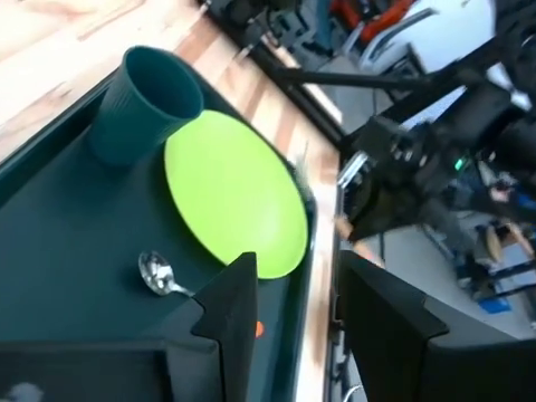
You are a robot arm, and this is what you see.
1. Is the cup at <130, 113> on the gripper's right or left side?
left
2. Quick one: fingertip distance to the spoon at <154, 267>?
26.7 centimeters
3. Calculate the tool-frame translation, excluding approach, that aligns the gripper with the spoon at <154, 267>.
11.6 centimeters to the left / 12.0 centimeters down
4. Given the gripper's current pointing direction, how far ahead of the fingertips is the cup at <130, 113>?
22.2 centimeters
